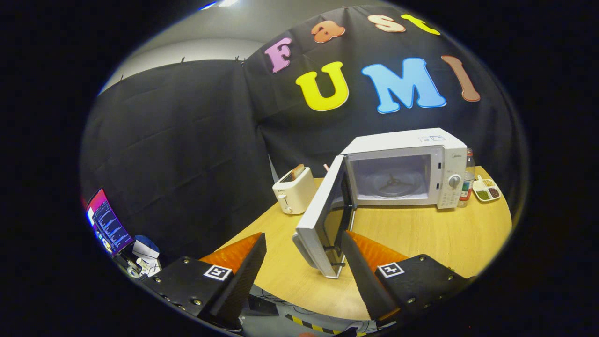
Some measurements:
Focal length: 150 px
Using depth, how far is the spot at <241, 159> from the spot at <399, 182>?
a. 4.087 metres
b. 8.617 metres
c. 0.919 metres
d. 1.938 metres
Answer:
c
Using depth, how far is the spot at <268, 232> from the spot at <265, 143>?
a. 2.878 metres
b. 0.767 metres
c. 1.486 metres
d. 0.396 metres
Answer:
b
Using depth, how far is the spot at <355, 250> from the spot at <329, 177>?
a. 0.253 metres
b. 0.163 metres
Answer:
a
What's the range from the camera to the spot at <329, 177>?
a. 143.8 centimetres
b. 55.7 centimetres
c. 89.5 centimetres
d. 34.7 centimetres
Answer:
d
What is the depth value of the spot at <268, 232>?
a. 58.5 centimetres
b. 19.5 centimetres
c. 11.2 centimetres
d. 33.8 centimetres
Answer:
a
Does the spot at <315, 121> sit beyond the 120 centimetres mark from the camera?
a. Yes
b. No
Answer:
b
